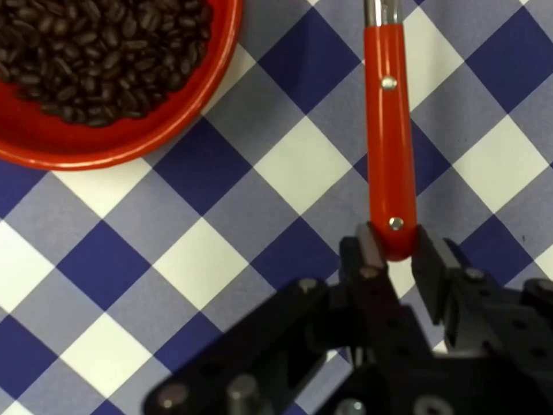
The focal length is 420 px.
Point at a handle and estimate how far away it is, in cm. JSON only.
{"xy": [386, 88], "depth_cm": 15.6}
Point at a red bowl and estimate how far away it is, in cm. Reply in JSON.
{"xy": [2, 124], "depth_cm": 20.4}
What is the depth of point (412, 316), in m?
0.10
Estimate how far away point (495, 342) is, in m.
0.10
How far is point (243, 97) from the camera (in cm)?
24.2
